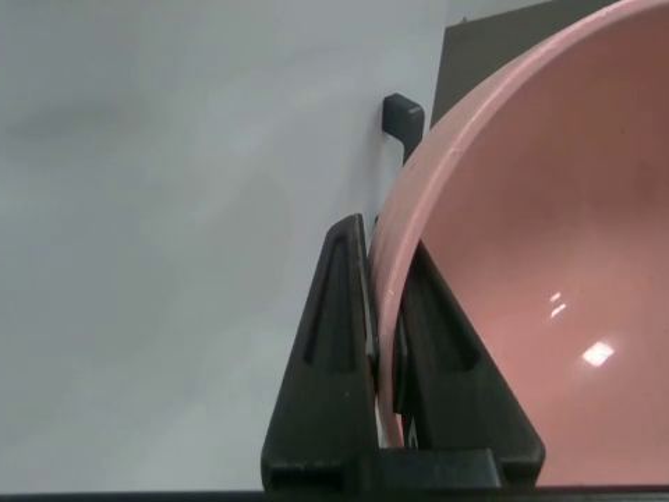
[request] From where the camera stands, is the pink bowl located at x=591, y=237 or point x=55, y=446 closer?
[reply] pink bowl located at x=591, y=237
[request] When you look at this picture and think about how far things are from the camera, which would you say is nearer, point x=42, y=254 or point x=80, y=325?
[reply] point x=42, y=254
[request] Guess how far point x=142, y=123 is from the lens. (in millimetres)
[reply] 176
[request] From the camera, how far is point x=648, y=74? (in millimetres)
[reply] 120
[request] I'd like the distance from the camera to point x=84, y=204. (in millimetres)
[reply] 179
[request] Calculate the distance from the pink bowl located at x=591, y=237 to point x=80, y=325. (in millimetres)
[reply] 214
